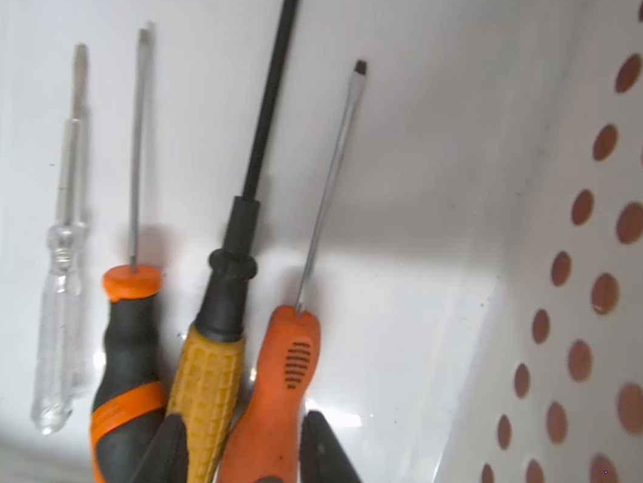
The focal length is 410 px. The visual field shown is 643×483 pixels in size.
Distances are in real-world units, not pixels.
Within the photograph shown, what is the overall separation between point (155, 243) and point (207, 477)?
3.02 inches

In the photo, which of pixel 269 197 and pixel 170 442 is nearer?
pixel 170 442

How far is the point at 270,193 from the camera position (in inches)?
5.21

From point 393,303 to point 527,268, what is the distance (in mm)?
39

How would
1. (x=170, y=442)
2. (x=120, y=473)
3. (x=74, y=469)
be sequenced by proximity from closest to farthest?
1. (x=170, y=442)
2. (x=120, y=473)
3. (x=74, y=469)

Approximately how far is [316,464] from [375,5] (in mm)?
111

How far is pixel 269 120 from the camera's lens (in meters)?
0.12

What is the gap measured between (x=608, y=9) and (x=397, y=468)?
14.3 cm

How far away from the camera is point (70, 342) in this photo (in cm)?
14.4

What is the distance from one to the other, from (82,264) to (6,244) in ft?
0.10

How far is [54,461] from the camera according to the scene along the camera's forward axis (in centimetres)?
16.1

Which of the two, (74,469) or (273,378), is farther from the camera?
(74,469)

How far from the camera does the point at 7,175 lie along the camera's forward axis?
0.13 meters

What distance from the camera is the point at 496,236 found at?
5.36 inches

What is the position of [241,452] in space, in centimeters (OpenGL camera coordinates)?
(-2.7, -6.3, -13.6)

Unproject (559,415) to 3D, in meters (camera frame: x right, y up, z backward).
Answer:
(0.052, -0.036, -0.108)

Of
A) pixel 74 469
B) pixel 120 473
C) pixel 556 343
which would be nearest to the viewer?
pixel 556 343

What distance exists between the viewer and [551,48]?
0.12 metres

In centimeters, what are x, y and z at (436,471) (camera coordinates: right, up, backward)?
(3.7, -7.2, -15.6)

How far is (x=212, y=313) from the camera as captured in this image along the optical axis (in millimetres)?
131

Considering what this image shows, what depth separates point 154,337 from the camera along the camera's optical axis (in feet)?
0.45

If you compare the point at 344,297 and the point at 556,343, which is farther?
the point at 344,297

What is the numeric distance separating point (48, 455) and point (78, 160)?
11.8 cm
